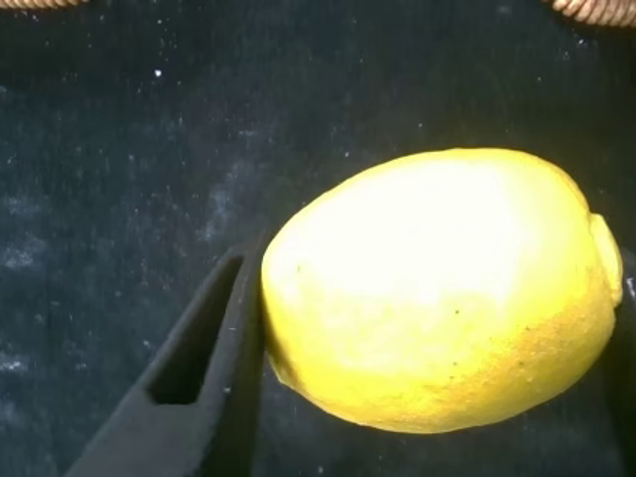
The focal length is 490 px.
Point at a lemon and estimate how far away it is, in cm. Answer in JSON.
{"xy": [442, 270], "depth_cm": 8.5}
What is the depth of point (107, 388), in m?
0.152
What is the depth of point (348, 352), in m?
0.090
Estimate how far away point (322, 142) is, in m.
0.140
